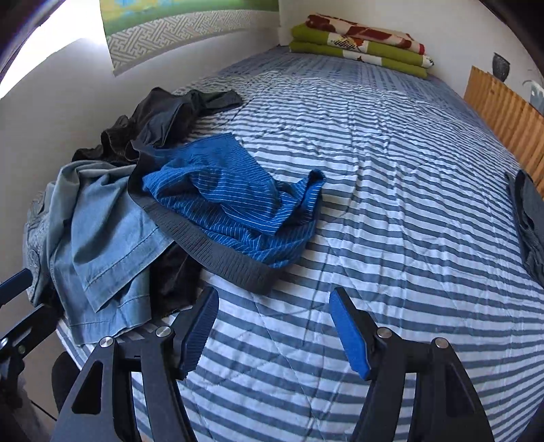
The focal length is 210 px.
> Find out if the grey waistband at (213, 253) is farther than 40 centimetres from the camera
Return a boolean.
false
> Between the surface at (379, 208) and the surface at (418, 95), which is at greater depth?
surface at (418, 95)
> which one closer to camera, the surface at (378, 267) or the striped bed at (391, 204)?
surface at (378, 267)
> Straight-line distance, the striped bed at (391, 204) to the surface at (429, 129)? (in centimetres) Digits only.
33.3
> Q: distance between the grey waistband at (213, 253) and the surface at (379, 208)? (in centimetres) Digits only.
21.4
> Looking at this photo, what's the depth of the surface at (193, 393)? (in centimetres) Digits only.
15.5
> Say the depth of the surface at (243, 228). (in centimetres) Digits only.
23.3
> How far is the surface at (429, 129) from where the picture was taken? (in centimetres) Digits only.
36.2
